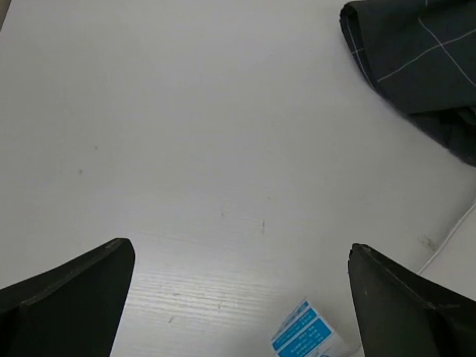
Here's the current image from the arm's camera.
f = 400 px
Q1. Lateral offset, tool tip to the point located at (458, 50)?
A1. right by 22.3 centimeters

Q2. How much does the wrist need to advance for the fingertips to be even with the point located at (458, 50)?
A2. 32.1 centimeters

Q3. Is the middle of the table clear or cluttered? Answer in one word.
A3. Clear

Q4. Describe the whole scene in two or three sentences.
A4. A pale, slightly marked surface fills most of the view, with a dark cloth with thin light lines lying at the top right. A blue and white item sits near the bottom edge, and a thin pale cord or line runs along the right side. Two black gripper fingers reach in from the lower corners.

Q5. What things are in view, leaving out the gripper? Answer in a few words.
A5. Dark lined cloth, blue and white item, pale tabletop, thin pale cord or line

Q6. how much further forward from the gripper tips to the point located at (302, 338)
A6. 3.4 centimeters

